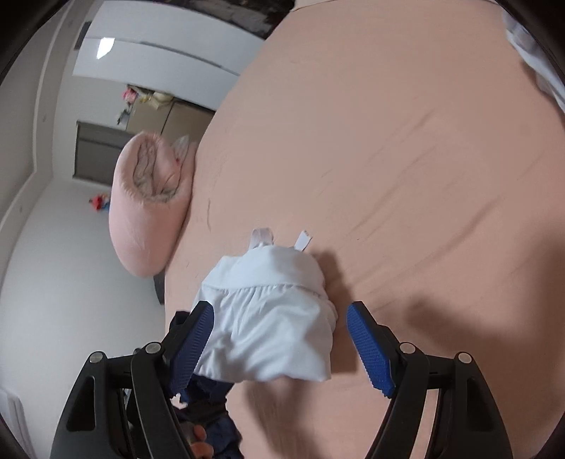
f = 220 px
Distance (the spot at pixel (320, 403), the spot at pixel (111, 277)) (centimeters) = 227
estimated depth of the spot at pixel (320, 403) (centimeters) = 20
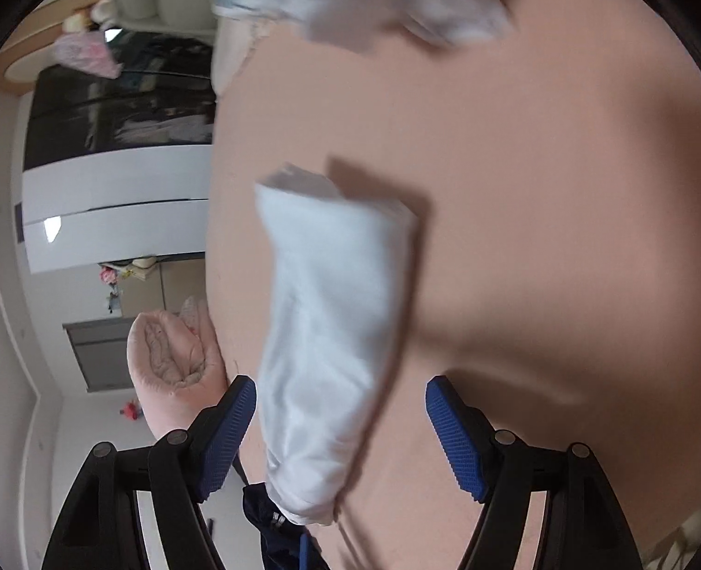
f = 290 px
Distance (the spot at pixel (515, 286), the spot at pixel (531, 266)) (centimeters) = 1
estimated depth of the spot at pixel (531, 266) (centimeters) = 8
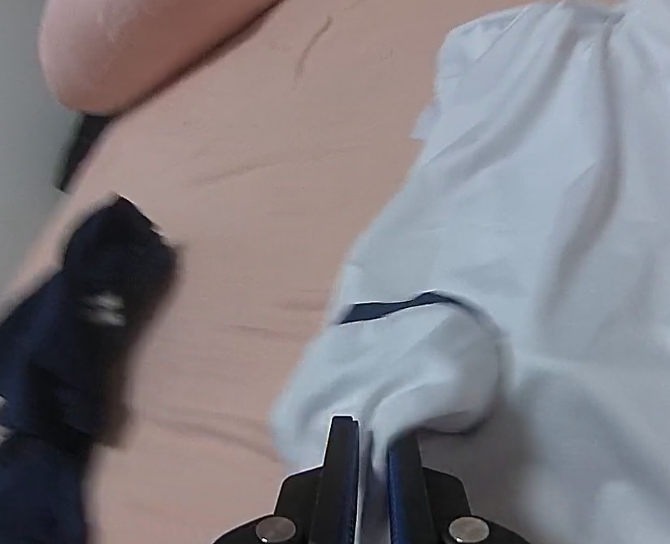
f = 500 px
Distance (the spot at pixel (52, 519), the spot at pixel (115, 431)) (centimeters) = 8
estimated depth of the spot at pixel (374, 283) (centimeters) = 21
